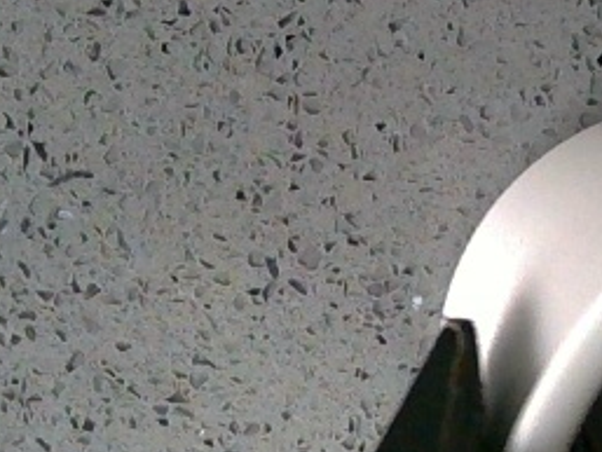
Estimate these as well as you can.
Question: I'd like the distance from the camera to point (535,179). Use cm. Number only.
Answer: 14.1

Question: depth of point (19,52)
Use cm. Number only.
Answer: 15.5

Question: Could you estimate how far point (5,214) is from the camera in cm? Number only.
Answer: 16.0

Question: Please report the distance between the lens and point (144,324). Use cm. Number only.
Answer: 16.2

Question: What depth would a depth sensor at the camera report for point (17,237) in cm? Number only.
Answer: 16.1

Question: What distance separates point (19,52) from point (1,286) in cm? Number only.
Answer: 3.9

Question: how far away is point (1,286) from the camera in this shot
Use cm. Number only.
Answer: 16.2

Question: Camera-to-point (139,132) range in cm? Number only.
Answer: 15.6

